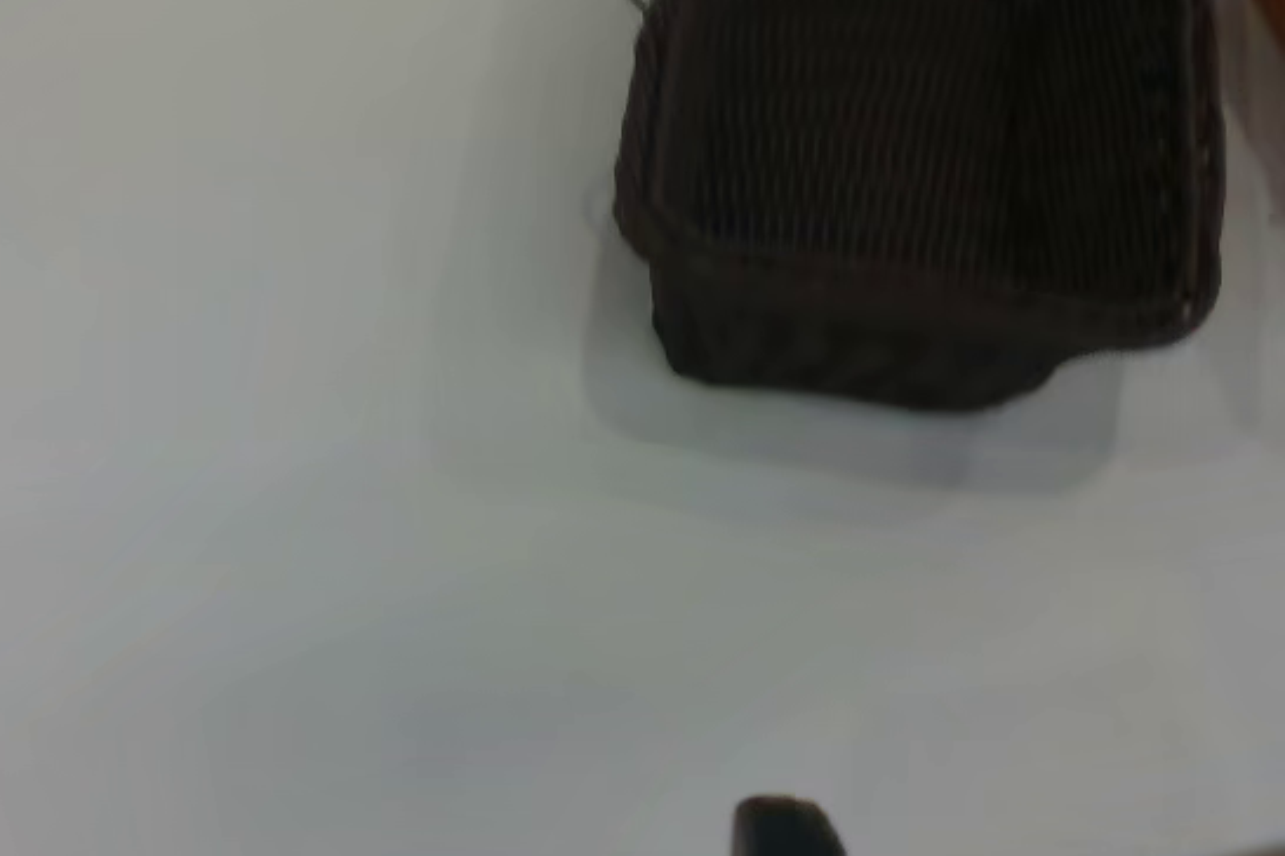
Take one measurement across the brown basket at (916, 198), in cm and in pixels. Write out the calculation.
Physical span ~ 20.0 cm
Edge pixels: (617, 198), (1220, 198)
Apparent span = 1220 - 617 = 603 px
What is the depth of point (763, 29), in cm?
64.3
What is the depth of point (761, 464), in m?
0.555
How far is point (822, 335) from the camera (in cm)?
50.5
